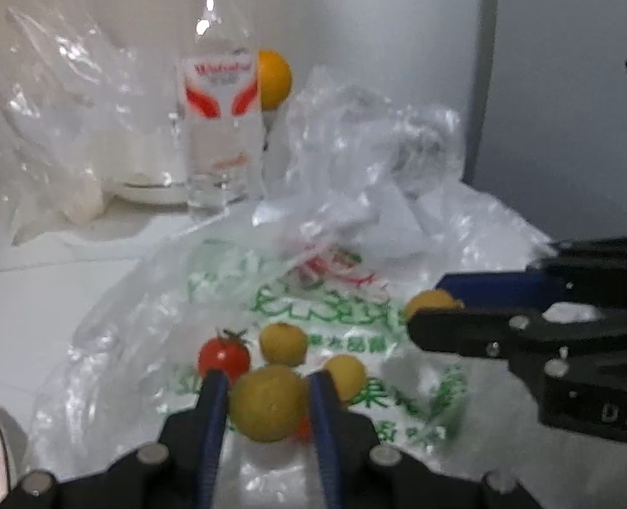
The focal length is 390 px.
Prompt: How far is it from the orange at pixel (273, 79) over to the yellow-brown round fruit at pixel (270, 412)?
Response: roughly 18.6 in

Prompt: I'd like the distance from the camera to the yellow-brown round fruit at pixel (270, 412).
Response: Close to 4.2 in.

Prompt: Which is closest to the camera between the spot at pixel (79, 390) and the printed plastic bag at pixel (319, 296)?
Response: The spot at pixel (79, 390) is closer to the camera.

Prompt: In this picture, how far from the camera is the orange at pixel (273, 79)?
Response: Its depth is about 19.0 in.

Prompt: Would you say the spot at pixel (193, 336) is behind the spot at pixel (107, 147), depth-wise, from the camera's view?
Response: no

